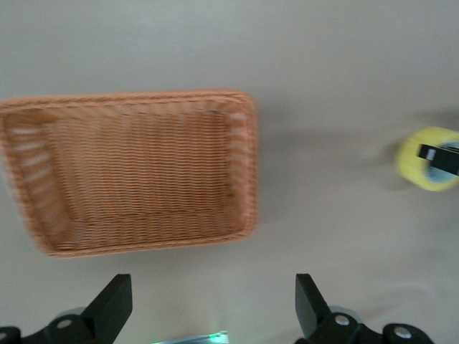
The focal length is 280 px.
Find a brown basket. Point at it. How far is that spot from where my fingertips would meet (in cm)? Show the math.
Where the fingertips would meet: at (214, 280), depth ≈ 16.4 cm
Brown basket: at (120, 172), depth ≈ 45.1 cm
Forward = object depth - fingertip depth = 45.1 - 16.4 = 28.7 cm
Right of the fingertips ≈ -17.1 cm
Down from the fingertips ≈ -6.7 cm
Straight-line distance = sqrt(forward^2 + right^2 + down^2) = sqrt(28.7^2 + (-17.1)^2 + (-6.7)^2) = 34.1 cm
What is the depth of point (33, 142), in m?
0.398
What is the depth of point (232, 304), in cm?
60.8
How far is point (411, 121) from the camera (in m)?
0.503
